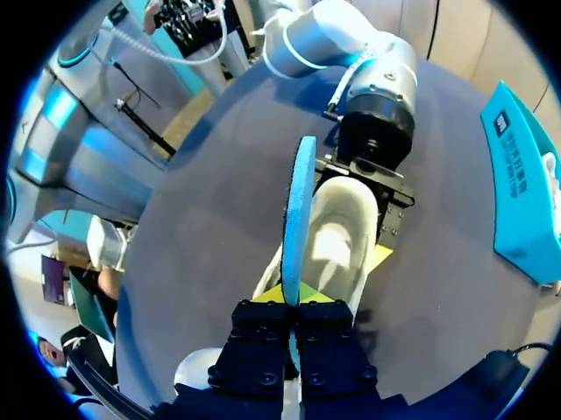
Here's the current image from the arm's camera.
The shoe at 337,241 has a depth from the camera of 0.13 metres.
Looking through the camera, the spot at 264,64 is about 0.39 metres away.
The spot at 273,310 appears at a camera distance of 0.08 metres.
